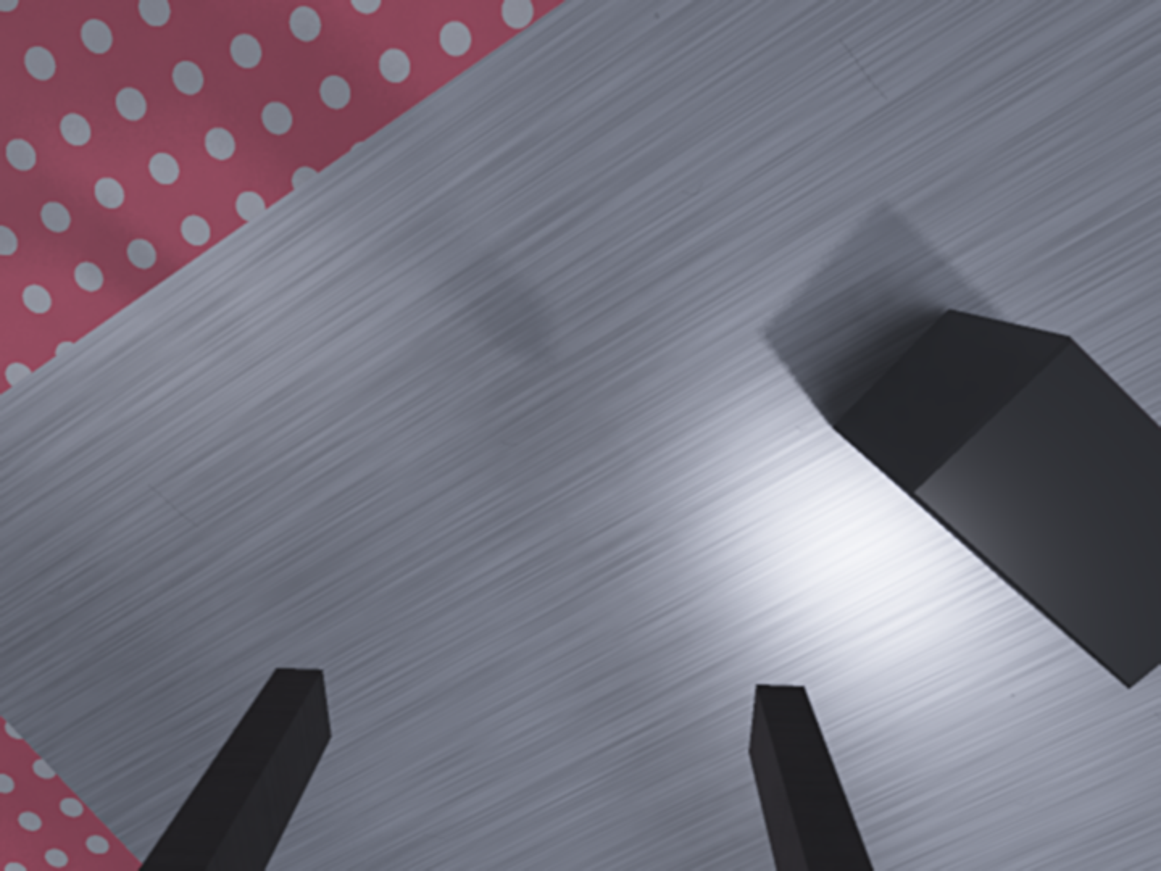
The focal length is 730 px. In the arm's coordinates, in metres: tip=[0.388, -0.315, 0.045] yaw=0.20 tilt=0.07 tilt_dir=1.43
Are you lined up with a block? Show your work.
Block: at (1031, 475)
Spot straight below the gripper: (562, 499)
Gap right in the image ≈ 0.097 m
Gap up in the image ≈ 0.026 m
Image right, in the arm's axes = (cos(yaw), sin(yaw)) = (cos(0.20), sin(0.20)) = (0.980, 0.199)
Image up, in the arm's axes = (-sin(yaw), cos(yaw)) = (-0.199, 0.980)
Move = gap right × image right + gap up × image up = 0.097 × (0.980, 0.199) + 0.026 × (-0.199, 0.980) = (0.090, 0.045) m
Target = tip + move = (0.388, -0.315) + (0.090, 0.045) = (0.478, -0.270) m
Length of the move = √(0.090² + 0.045²) = 0.101 m
Lined up (within 0.02 m)? 0.101 ≥ 0.02, so no
